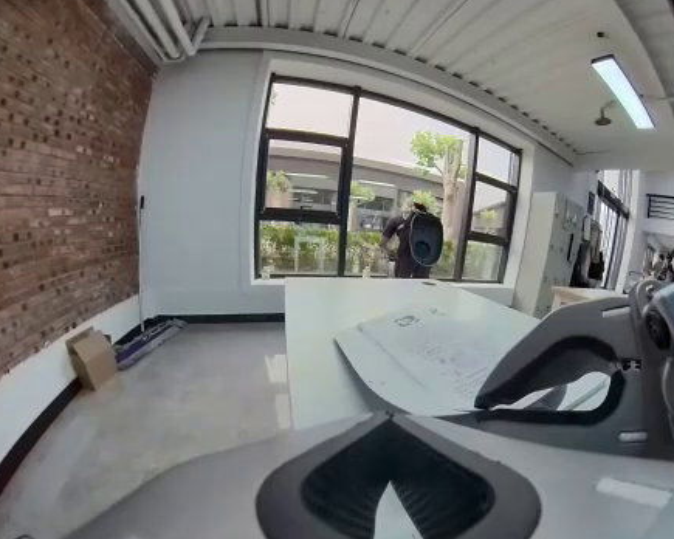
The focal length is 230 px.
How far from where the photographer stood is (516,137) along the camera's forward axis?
2529mm

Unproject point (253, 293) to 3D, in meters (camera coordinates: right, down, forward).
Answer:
(-0.859, 0.232, 2.386)

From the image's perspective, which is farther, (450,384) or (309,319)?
(309,319)

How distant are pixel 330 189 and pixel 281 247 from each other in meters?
0.835

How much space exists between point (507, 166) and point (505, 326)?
381.3 centimetres

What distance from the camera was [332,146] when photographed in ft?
8.267

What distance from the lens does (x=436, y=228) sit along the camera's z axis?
2042 millimetres

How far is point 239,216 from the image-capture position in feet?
7.385

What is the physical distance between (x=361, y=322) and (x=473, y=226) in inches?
130.49

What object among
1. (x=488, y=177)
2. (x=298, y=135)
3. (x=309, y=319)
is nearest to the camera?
(x=309, y=319)

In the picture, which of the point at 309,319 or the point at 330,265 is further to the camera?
the point at 330,265

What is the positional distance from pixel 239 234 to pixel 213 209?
34.6 cm

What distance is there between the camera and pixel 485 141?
9.156 ft

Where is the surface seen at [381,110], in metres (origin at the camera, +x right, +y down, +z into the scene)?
(0.462, -1.926, 2.550)

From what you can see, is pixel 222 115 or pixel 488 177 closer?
pixel 222 115

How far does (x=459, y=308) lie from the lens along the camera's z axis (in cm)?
51.2

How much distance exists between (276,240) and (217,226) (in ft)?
2.093

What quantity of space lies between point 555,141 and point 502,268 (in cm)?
230.2

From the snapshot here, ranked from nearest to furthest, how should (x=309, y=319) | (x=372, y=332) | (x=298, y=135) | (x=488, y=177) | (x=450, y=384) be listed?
(x=450, y=384) < (x=372, y=332) < (x=309, y=319) < (x=298, y=135) < (x=488, y=177)

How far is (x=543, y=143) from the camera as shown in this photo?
2511mm

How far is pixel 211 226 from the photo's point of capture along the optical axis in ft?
7.241

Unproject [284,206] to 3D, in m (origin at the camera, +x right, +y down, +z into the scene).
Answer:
(-0.577, -0.682, 2.568)

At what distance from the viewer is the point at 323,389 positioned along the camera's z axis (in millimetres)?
221
